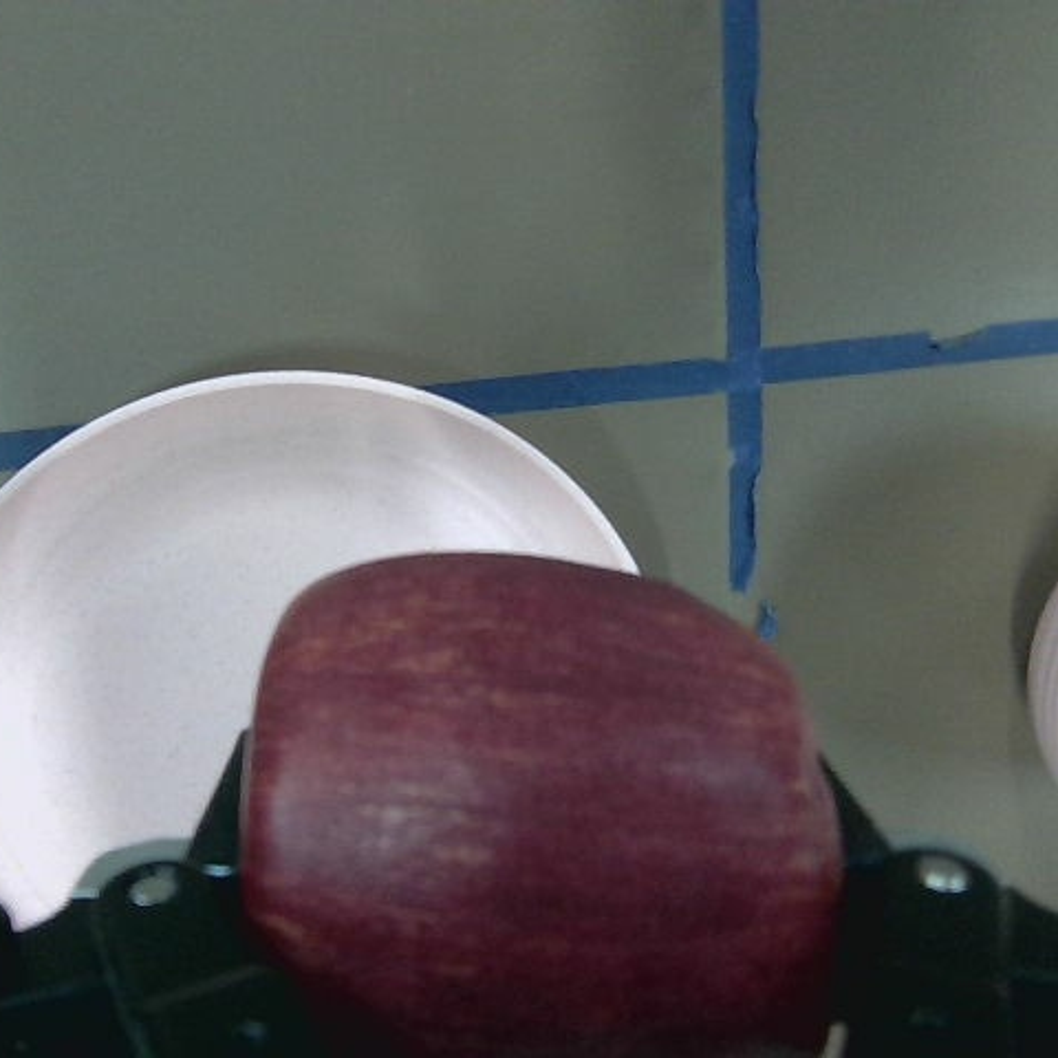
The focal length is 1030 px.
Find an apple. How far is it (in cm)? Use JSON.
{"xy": [541, 821], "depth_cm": 10.7}
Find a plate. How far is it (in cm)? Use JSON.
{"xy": [95, 622], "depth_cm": 27.5}
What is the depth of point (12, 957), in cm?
10.2
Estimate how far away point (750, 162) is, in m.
0.273
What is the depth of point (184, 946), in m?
0.097
